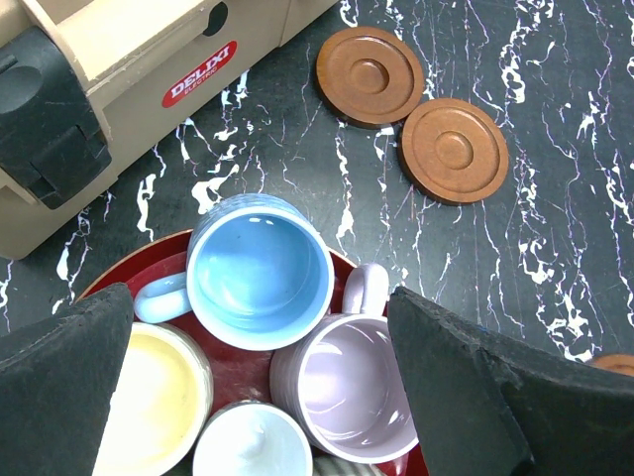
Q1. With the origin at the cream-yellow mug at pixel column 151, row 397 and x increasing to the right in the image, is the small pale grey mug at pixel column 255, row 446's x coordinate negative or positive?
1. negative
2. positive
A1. 2. positive

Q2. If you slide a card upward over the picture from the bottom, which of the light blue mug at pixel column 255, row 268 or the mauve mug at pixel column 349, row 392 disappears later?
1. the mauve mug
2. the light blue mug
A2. 2. the light blue mug

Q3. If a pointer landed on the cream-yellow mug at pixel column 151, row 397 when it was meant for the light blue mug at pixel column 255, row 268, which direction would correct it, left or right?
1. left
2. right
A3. 2. right

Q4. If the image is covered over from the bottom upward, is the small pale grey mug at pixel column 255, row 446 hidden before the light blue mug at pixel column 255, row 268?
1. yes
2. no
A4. 1. yes

